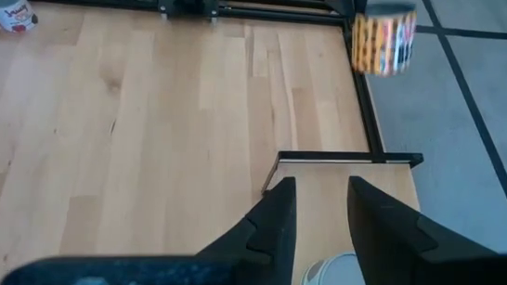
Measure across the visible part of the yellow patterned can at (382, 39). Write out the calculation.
Actual size ≈ 5.9 cm
Opposite edges: (352, 38), (412, 40)
Apparent size = √((412 − 352)² + (40 − 38)²) = 60 px
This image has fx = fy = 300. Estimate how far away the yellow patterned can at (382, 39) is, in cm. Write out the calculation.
Depth = focal length × actual size / apparent size = 300 × 5.9 / 60 = 29.5 cm
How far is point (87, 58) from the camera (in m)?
0.579
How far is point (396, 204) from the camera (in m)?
0.079
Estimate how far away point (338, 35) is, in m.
0.741
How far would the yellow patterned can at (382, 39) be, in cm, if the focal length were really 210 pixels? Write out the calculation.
Depth = focal length × actual size / apparent size = 210 × 5.9 / 60 = 20.6 cm
